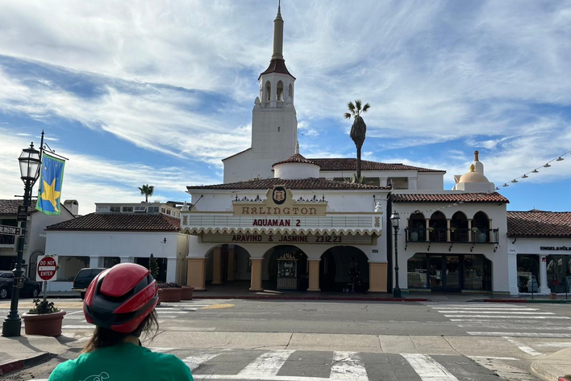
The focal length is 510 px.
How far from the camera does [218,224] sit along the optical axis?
101 ft

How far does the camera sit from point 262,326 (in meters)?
15.2

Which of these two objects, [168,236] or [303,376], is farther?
[168,236]

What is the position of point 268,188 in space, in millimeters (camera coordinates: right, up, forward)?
(-1122, 130, 33065)

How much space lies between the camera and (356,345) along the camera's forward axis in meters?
12.1

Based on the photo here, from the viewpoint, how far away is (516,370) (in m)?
9.87

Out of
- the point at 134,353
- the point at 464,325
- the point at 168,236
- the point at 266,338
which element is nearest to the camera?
the point at 134,353

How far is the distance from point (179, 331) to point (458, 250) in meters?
21.3

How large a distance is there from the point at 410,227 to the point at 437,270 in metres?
3.18

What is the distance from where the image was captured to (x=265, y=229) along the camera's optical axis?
30.0m

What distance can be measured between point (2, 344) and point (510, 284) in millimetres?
27474

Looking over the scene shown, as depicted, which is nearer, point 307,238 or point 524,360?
point 524,360

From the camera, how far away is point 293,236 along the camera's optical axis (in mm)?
30813

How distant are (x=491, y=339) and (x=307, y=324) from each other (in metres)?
5.18

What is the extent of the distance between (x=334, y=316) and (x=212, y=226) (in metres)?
14.6

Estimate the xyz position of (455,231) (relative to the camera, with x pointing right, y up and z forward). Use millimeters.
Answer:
(10202, -2448, 30732)

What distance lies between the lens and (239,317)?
17.3 m

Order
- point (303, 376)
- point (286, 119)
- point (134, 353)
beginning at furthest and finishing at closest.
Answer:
point (286, 119)
point (303, 376)
point (134, 353)

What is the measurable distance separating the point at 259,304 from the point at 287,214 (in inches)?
344

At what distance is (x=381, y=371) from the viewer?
908cm

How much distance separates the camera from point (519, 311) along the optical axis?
19757 mm

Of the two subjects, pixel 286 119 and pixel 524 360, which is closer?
pixel 524 360

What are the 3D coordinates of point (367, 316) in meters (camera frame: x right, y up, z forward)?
(2.85, -4.37, 17.86)
